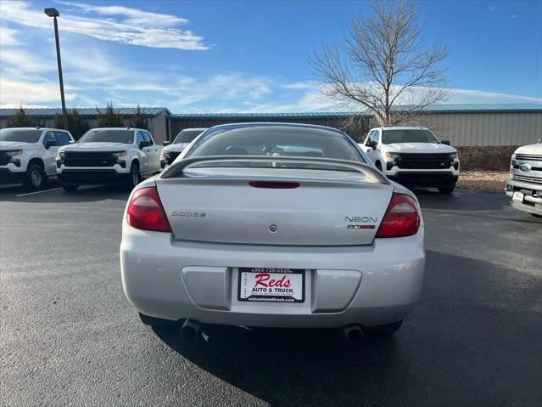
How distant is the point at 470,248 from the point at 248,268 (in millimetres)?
4456

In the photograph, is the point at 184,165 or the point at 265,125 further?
the point at 265,125

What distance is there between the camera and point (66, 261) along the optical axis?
16.6 feet

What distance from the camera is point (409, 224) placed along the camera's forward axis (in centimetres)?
258

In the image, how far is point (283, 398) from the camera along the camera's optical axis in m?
2.41

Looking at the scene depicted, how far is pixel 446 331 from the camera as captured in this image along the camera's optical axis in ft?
10.6

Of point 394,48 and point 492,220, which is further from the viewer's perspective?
point 394,48

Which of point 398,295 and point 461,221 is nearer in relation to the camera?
point 398,295

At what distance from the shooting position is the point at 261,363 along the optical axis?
2.78m

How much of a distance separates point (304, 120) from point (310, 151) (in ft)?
77.2

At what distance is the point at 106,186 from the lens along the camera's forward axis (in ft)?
43.7

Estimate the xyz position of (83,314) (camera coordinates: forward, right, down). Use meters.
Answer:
(3.51, -1.54, 0.91)

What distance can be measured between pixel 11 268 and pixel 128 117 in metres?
23.0

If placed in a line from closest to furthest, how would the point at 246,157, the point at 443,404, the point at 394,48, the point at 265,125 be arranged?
the point at 443,404, the point at 246,157, the point at 265,125, the point at 394,48

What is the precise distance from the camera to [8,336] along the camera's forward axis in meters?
3.11

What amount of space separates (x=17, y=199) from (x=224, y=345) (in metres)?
9.65

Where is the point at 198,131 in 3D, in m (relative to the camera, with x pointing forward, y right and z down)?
(13.88, -2.38, -2.35)

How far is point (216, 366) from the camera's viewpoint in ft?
8.92

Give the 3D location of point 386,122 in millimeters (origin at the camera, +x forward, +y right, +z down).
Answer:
(19588, 5309, -3710)

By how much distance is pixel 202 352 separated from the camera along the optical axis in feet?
9.52

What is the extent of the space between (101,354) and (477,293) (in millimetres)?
3339

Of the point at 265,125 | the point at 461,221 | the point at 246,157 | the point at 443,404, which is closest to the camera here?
the point at 443,404

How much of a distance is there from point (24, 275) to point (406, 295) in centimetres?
394
